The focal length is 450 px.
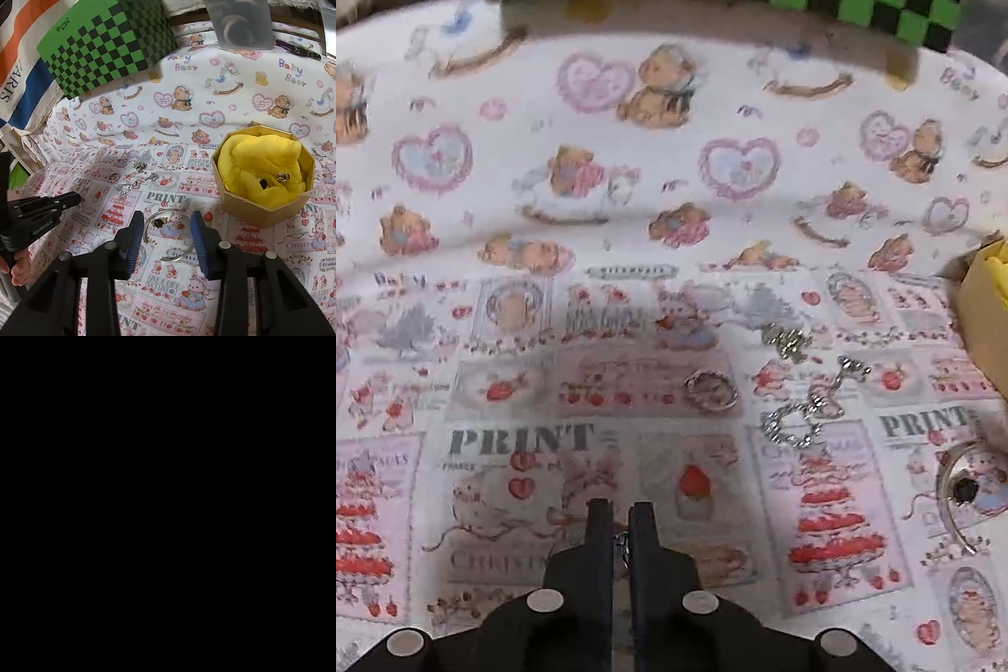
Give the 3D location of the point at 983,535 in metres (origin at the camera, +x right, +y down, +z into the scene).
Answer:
(0.135, 0.075, 0.141)

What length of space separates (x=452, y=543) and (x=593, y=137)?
0.161m

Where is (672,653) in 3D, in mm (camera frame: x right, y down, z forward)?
(2, 54, 64)

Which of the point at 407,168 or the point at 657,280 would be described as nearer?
the point at 407,168

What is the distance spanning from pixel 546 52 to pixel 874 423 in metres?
0.197

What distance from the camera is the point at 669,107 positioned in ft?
0.544

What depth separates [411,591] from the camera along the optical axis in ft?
0.353

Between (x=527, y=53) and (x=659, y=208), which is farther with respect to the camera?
(x=659, y=208)

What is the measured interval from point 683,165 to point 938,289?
180mm

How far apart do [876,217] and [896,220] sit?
0.59 inches

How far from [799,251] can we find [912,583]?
0.173m

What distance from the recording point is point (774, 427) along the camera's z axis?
0.169 meters

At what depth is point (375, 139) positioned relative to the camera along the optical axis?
0.145 meters

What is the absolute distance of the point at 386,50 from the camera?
0.122 metres

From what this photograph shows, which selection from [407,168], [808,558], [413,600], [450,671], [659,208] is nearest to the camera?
[450,671]

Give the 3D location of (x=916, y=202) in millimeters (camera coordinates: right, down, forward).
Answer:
(133, -76, 211)

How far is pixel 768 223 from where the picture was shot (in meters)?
0.221

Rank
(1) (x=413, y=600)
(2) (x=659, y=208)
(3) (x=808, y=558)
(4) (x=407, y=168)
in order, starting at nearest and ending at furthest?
(1) (x=413, y=600) < (3) (x=808, y=558) < (4) (x=407, y=168) < (2) (x=659, y=208)

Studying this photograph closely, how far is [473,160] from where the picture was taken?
0.165m

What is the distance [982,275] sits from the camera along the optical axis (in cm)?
21.1

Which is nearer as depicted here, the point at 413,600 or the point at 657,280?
the point at 413,600

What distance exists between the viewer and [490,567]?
0.117 m

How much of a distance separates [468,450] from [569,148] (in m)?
0.126
